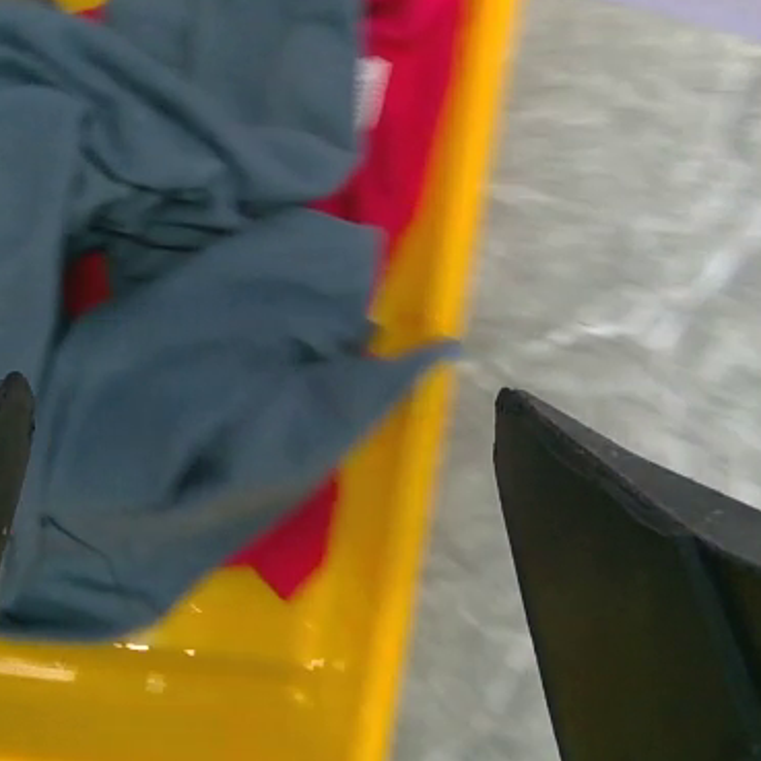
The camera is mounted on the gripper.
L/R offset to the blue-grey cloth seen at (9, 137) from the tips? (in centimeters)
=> 8 cm to the left, more or less.
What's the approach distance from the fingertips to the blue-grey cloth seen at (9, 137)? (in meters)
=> Close to 0.11 m.
